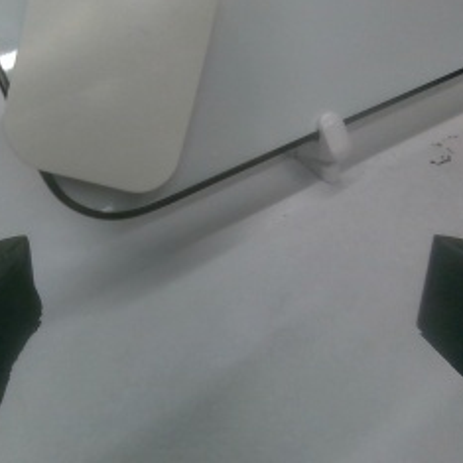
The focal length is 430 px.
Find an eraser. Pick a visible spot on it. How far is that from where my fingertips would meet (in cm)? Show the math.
Where the fingertips would meet: pixel (219, 255), depth ≈ 11.4 cm
Eraser: pixel (109, 83), depth ≈ 14.9 cm
Forward = object depth − fingertip depth = 14.9 − 11.4 = 3.5 cm
Right of the fingertips ≈ -3.5 cm
Down from the fingertips ≈ -5.7 cm
Total distance = √(forward² + right² + down²) = √(3.5² + (-3.5)² + (-5.7)²) = 7.5 cm
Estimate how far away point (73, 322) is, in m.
0.18
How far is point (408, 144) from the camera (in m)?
0.24
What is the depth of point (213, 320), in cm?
17.4
